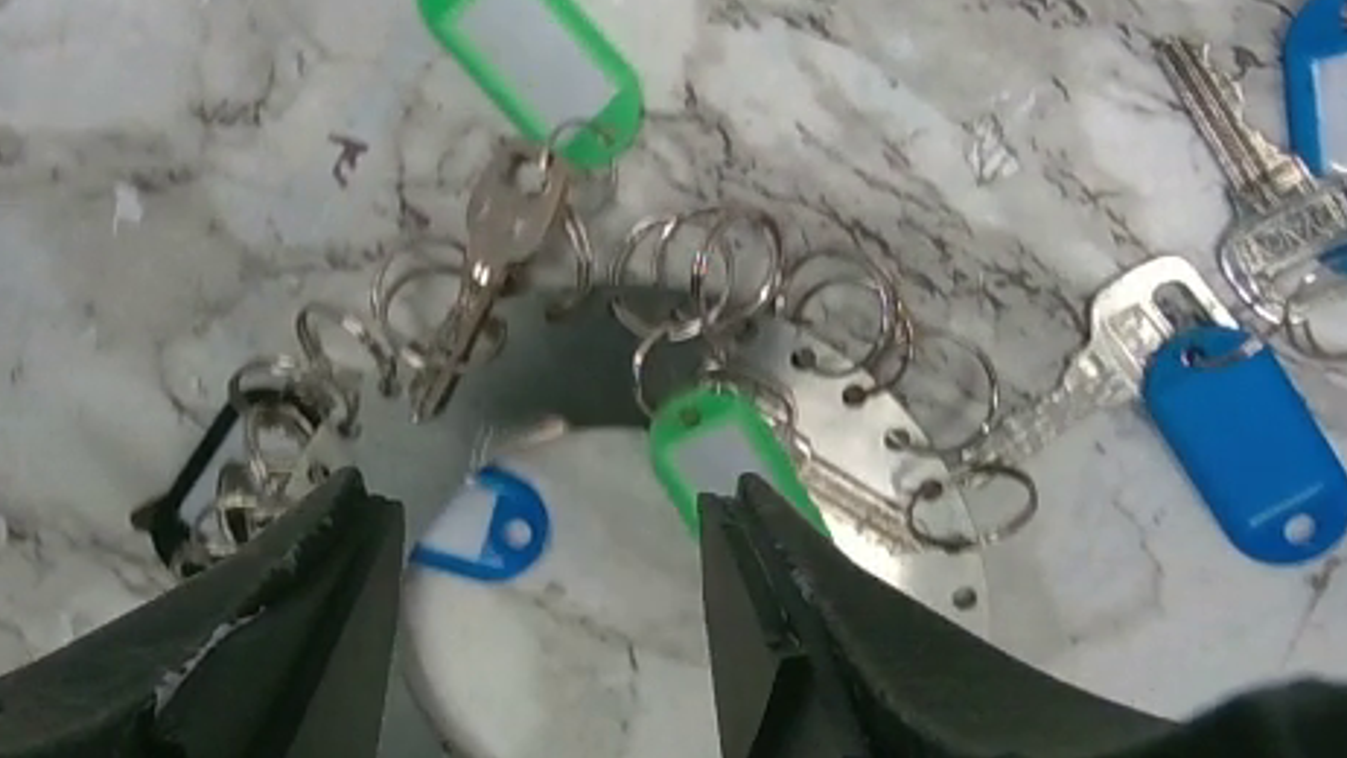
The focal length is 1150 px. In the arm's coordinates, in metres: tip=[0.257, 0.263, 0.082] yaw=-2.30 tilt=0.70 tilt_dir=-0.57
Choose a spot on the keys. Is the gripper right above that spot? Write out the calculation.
Keys: pixel (1126, 333)
Going straight down, the gripper lands at: (616, 391)
Error right in the picture: about 0.090 m
Error up in the picture: about 0.012 m
Picture right, in the arm's axes = (cos(yaw), sin(yaw)) = (cos(-2.30), sin(-2.30)) = (-0.666, -0.746)
Picture up, in the arm's axes = (-sin(yaw), cos(yaw)) = (0.746, -0.666)
Move = error right * picture right + error up * picture up = 0.090 * (-0.666, -0.746) + 0.012 * (0.746, -0.666) = (-0.051, -0.075) m
Goal = tip + move = (0.257, 0.263) + (-0.051, -0.075) = (0.206, 0.188) m
Length of the move = sqrt((-0.051)^2 + (-0.075)^2) = 0.091 m
Lined up (within 0.02 m)? 0.091 >= 0.02, so no
